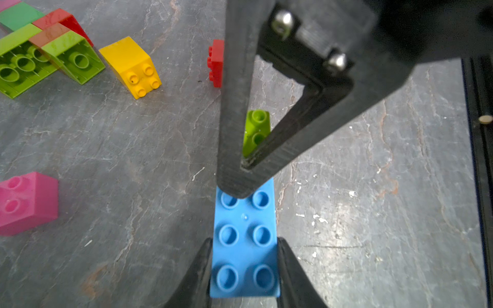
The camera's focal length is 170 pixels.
Which is at less depth: the yellow brick @ (130, 66) or the blue lego brick @ (244, 221)? The nearer one is the blue lego brick.
I'm about to grab the yellow brick @ (130, 66). How wide is it in millimeters? Close to 34 mm.
Estimate the true distance between the yellow brick @ (130, 66) and the blue lego brick @ (244, 221). [millimeters] Best guess: 167 mm.
